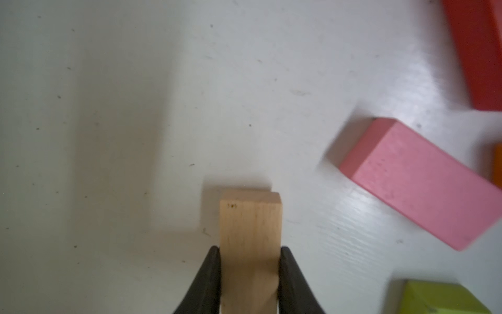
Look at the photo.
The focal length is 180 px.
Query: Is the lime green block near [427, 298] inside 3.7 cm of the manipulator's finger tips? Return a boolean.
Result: false
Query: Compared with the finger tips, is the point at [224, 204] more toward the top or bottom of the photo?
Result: The point at [224, 204] is closer to the top edge than the finger tips.
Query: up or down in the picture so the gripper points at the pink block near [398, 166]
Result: Go up.
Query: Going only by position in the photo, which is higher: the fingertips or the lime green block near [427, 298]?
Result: The fingertips are higher in the photo.
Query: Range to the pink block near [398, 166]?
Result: The depth is 7.4 cm.
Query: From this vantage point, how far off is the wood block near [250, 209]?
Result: 7.7 cm from the camera.
